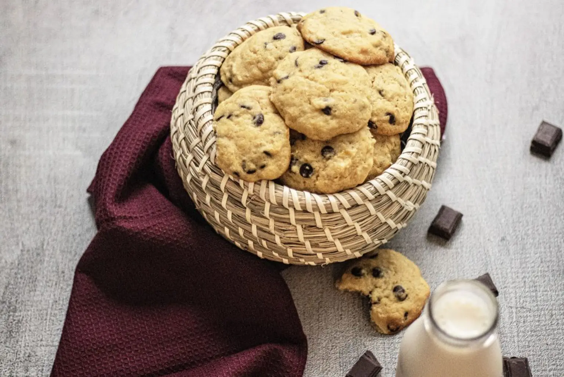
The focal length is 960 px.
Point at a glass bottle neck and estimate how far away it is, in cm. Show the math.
Location: (462, 314)
Edges: (425, 310), (497, 317)
Size in pixels = sqrt((497 - 425)^2 + (317 - 310)^2) = 72 px
Actual size ≈ 4.2 cm
Distance = focal length * actual size / size in pixels = 960 * 4.2 / 72 = 56.0 cm
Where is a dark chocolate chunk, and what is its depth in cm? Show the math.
Location: (445, 223)
Edges: (436, 235), (454, 210)
Size in pixels = sqrt((454 - 436)^2 + (235 - 210)^2) = 31 px
Actual size ≈ 2.5 cm
Distance = focal length * actual size / size in pixels = 960 * 2.5 / 31 = 77.4 cm
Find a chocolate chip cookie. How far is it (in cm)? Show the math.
Location: (321, 94)
Edges: (273, 74), (369, 114)
Size in pixels = sqrt((369 - 273)^2 + (114 - 74)^2) = 104 px
Actual size ≈ 7.3 cm
Distance = focal length * actual size / size in pixels = 960 * 7.3 / 104 = 67.4 cm
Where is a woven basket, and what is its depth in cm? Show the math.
Location: (288, 207)
Edges: (172, 143), (418, 207)
Size in pixels = sqrt((418 - 172)^2 + (207 - 143)^2) = 254 px
Actual size ≈ 18.6 cm
Distance = focal length * actual size / size in pixels = 960 * 18.6 / 254 = 70.3 cm
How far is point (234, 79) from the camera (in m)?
0.72
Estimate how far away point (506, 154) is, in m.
0.84
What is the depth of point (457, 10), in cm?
93.2
